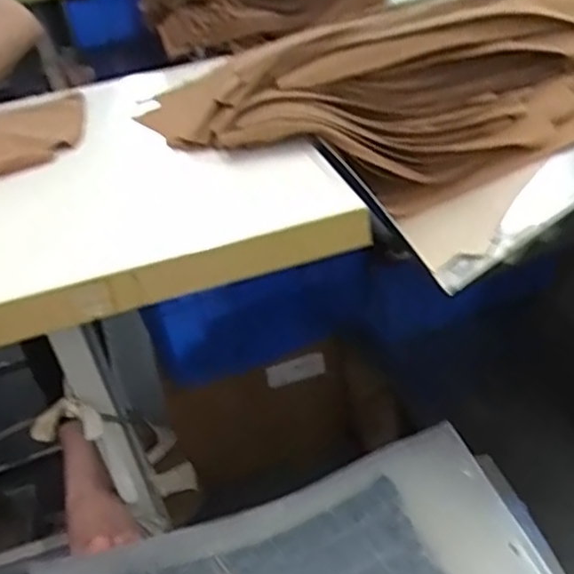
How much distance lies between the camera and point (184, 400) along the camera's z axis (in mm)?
1199

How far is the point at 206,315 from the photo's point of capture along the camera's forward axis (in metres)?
1.060

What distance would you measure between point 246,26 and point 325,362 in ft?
1.879

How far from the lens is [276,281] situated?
3.515 ft

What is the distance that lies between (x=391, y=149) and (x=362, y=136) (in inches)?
1.30

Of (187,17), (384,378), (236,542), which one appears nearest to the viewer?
(236,542)

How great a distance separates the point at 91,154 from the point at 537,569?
0.642 m

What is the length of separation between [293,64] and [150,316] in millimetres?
437

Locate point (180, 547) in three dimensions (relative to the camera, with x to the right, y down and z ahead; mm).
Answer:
(-110, 270, 712)

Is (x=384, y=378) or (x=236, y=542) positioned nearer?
(x=236, y=542)

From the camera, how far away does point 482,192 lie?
716 mm

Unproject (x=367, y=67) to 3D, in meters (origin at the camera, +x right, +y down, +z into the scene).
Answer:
(0.087, -0.237, 0.754)

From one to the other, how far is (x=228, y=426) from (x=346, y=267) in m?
0.364

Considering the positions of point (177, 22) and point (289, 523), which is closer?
point (289, 523)

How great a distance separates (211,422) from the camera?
4.022 feet

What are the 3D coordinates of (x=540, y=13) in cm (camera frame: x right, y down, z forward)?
(27.3, -29.4, 74.5)

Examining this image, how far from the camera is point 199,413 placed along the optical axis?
121.5 cm

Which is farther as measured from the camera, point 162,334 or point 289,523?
point 162,334

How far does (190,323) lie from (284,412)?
0.291 m

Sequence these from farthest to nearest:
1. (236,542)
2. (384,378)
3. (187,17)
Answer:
(384,378) → (187,17) → (236,542)

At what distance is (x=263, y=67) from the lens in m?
0.744

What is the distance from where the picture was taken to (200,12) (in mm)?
1040

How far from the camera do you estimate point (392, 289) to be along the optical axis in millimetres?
1161
